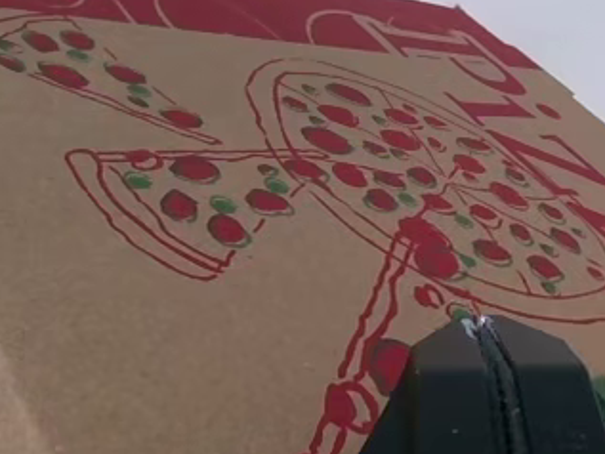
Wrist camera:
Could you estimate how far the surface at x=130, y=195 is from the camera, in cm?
12.3 centimeters

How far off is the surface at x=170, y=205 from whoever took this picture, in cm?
12.5 centimeters

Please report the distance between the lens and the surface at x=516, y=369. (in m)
0.071 meters

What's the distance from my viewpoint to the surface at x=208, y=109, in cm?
15.8 centimeters

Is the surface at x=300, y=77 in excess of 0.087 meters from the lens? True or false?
true

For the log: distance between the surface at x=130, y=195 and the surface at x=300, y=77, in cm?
7.6 centimeters

